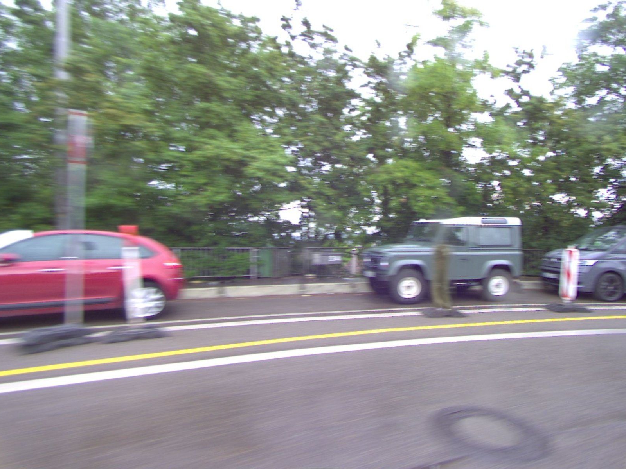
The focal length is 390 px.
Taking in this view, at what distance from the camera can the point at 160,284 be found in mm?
6814

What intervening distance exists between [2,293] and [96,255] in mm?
1283

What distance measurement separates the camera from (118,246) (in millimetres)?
5412

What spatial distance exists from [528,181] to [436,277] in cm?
931

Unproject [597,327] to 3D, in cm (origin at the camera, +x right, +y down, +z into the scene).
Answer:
(478, 150, 633)

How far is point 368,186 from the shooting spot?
12991 mm

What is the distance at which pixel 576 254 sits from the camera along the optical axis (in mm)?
9600

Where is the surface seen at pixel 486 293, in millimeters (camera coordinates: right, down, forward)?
(4175, 1373, 9144)

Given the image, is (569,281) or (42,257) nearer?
(42,257)

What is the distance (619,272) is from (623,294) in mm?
1105

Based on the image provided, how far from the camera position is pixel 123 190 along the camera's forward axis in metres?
10.5

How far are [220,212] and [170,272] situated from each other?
19.9ft

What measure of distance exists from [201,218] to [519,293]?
30.2 ft

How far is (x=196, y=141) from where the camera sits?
10.5 m

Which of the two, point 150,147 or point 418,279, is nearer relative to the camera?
point 418,279

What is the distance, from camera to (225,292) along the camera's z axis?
29.9 feet

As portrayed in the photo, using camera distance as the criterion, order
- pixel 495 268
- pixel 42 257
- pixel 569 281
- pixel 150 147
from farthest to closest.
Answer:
1. pixel 150 147
2. pixel 495 268
3. pixel 569 281
4. pixel 42 257

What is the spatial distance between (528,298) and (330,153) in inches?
355

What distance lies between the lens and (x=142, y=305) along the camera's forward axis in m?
6.60

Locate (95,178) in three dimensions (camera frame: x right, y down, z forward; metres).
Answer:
(-5.87, -1.45, 10.61)

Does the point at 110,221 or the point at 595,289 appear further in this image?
the point at 110,221

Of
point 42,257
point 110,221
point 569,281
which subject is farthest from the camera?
point 110,221

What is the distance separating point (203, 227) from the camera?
1139 cm
